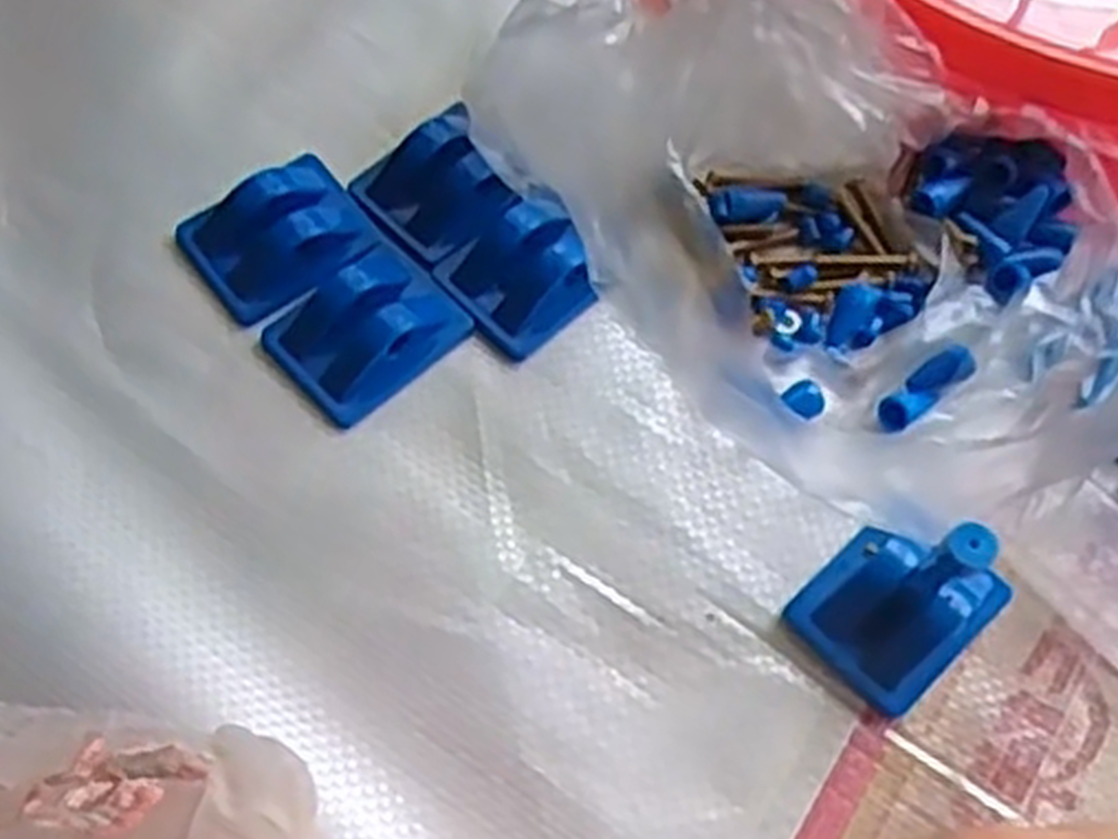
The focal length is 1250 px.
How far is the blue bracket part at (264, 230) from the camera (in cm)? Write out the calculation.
Endpoints: (205, 284), (343, 187)
True size ≈ 4.3 cm
Apparent size = √((343 − 205)² + (284 − 187)²) = 169 px
Depth = focal length × true size ÷ apparent size = 1250 × 4.3 ÷ 169 = 31.8 cm
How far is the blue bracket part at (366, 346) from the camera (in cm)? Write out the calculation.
Endpoints: (298, 388), (433, 280)
True size ≈ 4.3 cm
Apparent size = √((433 − 298)² + (388 − 280)²) = 173 px
Depth = focal length × true size ÷ apparent size = 1250 × 4.3 ÷ 173 = 31.1 cm
